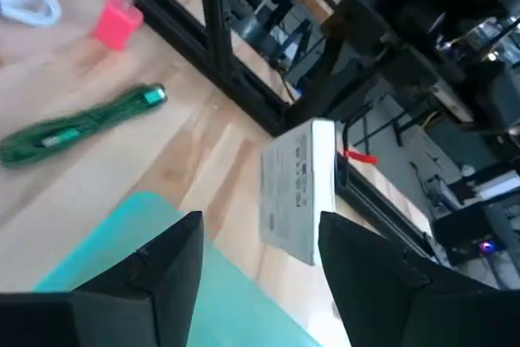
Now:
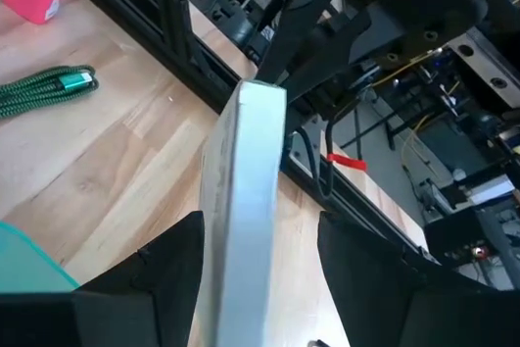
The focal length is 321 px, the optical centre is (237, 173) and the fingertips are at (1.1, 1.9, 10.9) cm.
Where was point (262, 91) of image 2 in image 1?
[323, 125]
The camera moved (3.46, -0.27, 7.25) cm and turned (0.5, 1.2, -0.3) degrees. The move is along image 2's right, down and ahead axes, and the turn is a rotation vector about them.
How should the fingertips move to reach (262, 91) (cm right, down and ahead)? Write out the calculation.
In image 1: (323, 125)
Lens distortion: small
With the camera's turn undone = (323, 125) rotated by (-0.5, -1.2, 0.3) degrees = (316, 129)
Parallax in x = 316 - 262 = 54 px
Pixels from centre = 316 - 237 = 79 px
Depth = (focal length * move right - pixels from centre * move ahead) / parallax = (321 * 3.46 - 79 * 7.25) / 54 = (1110.66 - 572.75) / 54 = 537.91 / 54 = 10.0 cm
Right of the camera = (x - centre x) * depth / focal length = (262 - 237) * 10.0 / 321 = 0.8 cm
Down from the camera = (y - centre y) * depth / focal length = (91 - 173) * 10.0 / 321 = -2.6 cm
From the fingertips = (right, down, depth) - fingertips = (0.8, -2.6, 10.0) - (1.1, 1.9, 10.9) = (-0.3, -4.5, -0.9) cm
Between the fingers? no
